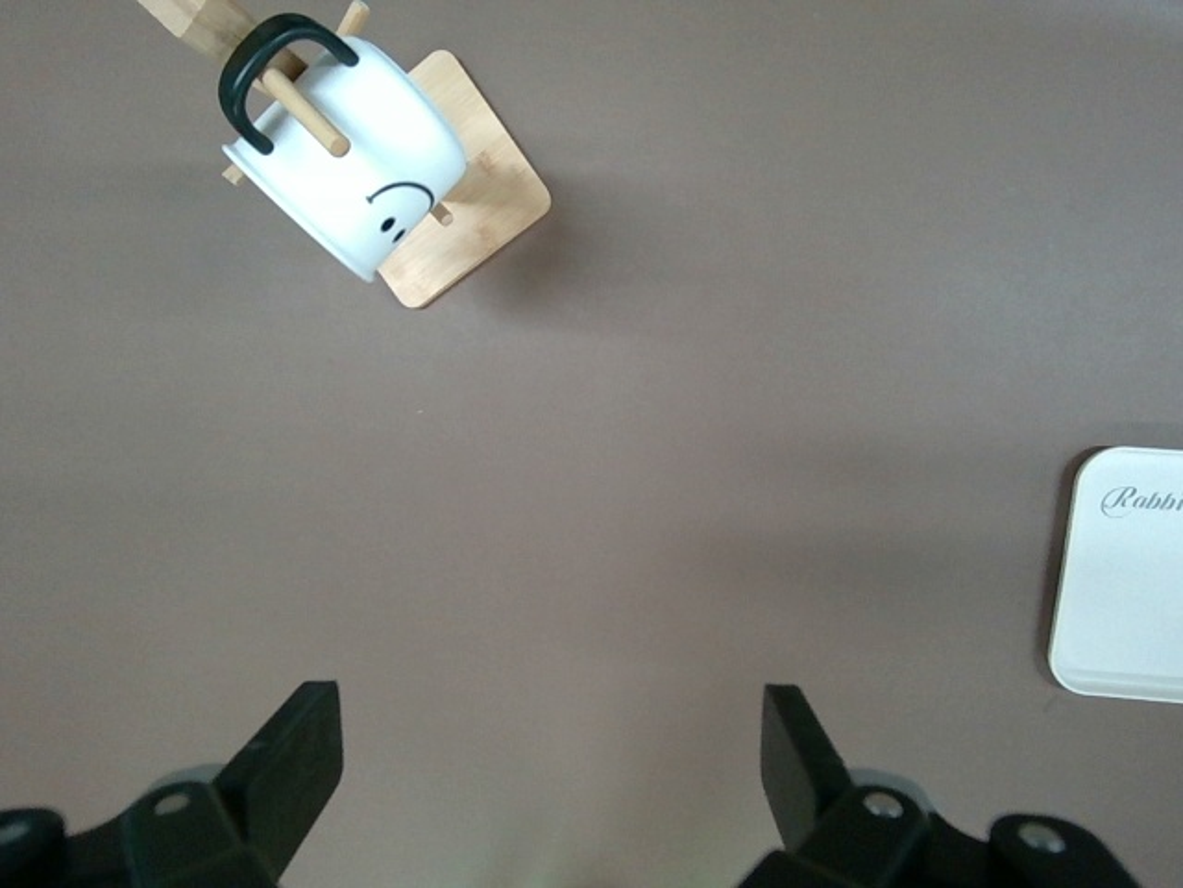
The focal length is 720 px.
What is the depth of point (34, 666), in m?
0.722
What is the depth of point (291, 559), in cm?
68.2
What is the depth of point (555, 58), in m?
0.600
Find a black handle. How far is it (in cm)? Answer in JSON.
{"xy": [285, 28], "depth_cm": 30.5}
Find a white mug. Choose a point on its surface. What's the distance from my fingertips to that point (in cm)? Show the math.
Where the fingertips would meet: at (552, 722), depth ≈ 16.4 cm
White mug: at (359, 202), depth ≈ 33.9 cm
Forward = object depth − fingertip depth = 33.9 − 16.4 = 17.5 cm
Right of the fingertips ≈ -10.3 cm
Down from the fingertips ≈ -18.0 cm
Distance = √(forward² + right² + down²) = √(17.5² + (-10.3)² + (-18.0)²) = 27.1 cm
